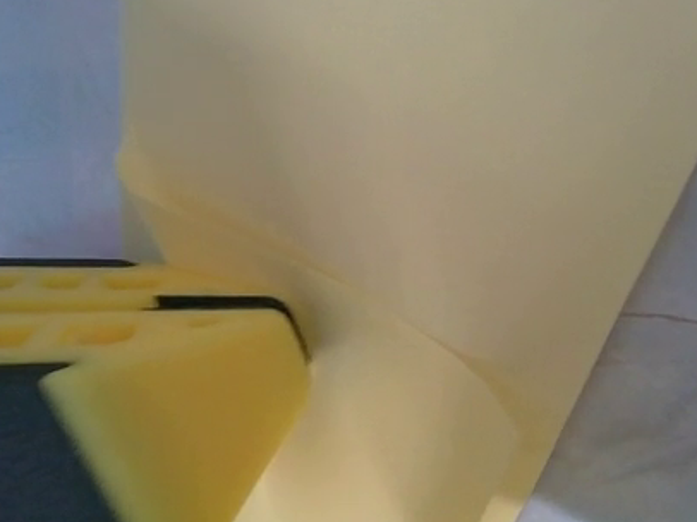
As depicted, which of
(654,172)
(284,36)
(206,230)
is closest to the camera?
(654,172)

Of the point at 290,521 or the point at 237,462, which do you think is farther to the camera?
the point at 290,521

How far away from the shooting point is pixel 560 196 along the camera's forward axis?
0.084 metres

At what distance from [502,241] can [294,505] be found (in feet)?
0.250

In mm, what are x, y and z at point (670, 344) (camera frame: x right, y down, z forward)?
(38, 10, 80)

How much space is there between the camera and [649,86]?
0.243 ft

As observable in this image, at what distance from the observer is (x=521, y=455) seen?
0.098 metres

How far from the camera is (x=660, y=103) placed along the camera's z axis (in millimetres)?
74

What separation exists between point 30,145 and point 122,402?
98 millimetres

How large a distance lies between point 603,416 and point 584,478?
0.011 meters

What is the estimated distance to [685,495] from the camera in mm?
84

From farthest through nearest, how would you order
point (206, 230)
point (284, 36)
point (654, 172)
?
point (206, 230)
point (284, 36)
point (654, 172)

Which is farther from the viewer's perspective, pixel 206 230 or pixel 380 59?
pixel 206 230

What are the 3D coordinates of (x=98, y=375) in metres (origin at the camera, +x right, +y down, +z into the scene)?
(-0.029, 0.013, 0.077)

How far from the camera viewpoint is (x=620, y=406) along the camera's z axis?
0.283 feet

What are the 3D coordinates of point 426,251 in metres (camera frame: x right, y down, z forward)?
(0.011, -0.001, 0.098)

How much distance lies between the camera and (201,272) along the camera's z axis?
129 mm

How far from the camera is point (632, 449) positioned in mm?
87

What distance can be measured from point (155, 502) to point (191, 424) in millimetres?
10

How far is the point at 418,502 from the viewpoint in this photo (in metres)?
0.113

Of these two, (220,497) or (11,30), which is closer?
(220,497)

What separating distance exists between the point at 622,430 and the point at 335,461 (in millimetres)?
55
